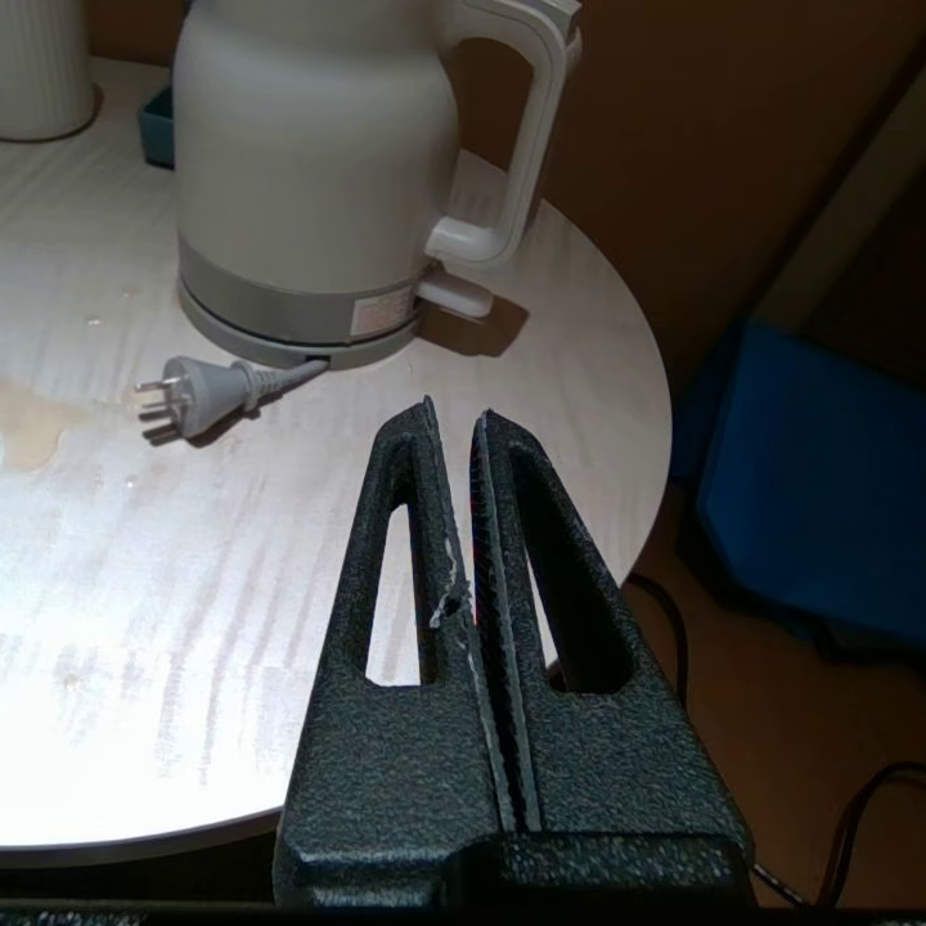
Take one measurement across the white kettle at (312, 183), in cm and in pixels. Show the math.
Real size ≈ 16.9 cm
Opposite edges: (178, 183), (536, 183)
Apparent size = 536 − 178 = 358 px
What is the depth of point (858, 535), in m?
0.709
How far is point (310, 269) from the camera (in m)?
0.389
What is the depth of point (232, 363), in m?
0.397
